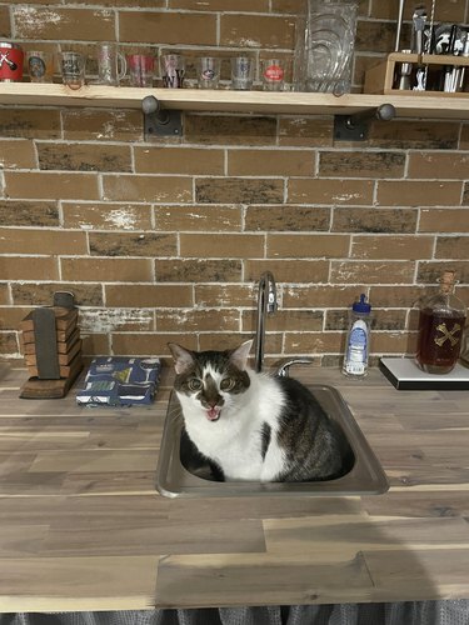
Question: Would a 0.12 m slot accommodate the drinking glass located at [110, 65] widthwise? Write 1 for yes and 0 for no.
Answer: 1

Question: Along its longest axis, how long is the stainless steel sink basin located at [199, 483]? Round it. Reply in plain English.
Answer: Approximately 0.4 m.

